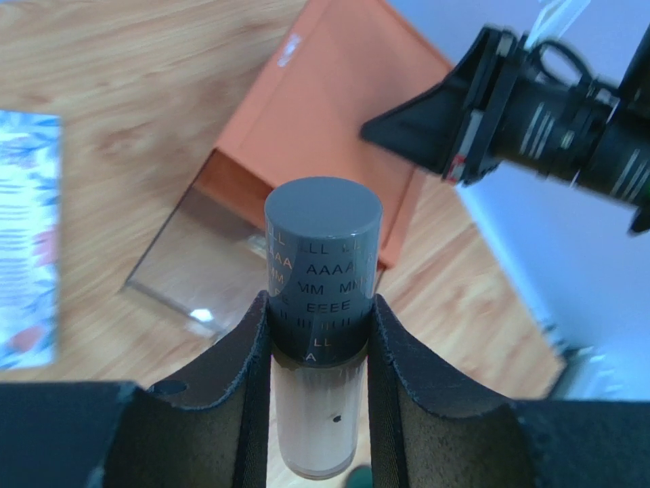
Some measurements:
Please report the distance between the lens and the orange box at (335, 122). In centimeters, please. Round it. Answer in JSON.

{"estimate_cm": 35}

Under 4.9 cm from the camera, point (221, 367)? Answer in JSON.

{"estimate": false}

depth of the dark lettered cap at (322, 254)
In centimeters, please. Round it. Answer in JSON.

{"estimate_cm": 11}

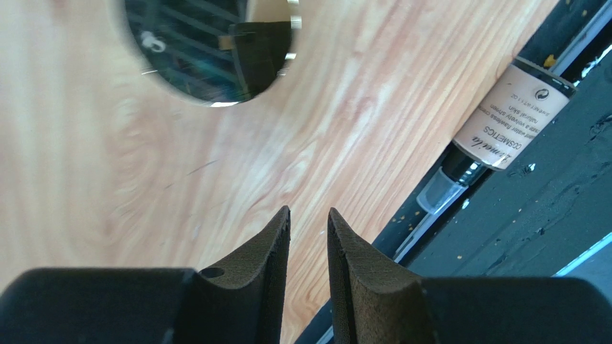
Please report the distance between the lens and point (550, 54). In centimeters, please. Round it. Answer in JSON.

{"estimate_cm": 17}

Under 40 cm from the camera, point (594, 89)? Answer in JSON.

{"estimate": true}

depth of the gold-rimmed round compact at (208, 50)
In centimeters, please. Round it. Answer in JSON.

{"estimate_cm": 10}

